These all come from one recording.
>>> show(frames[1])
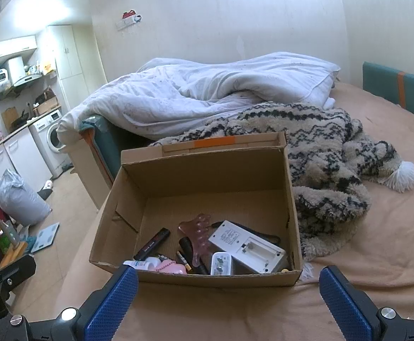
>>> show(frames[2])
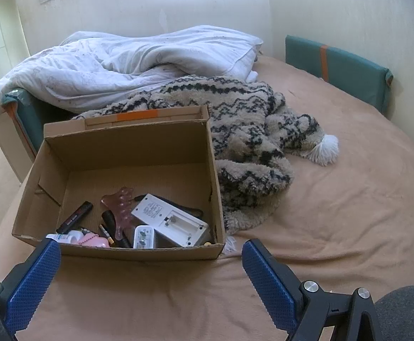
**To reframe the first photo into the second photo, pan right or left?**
right

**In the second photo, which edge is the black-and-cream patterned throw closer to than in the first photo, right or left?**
left

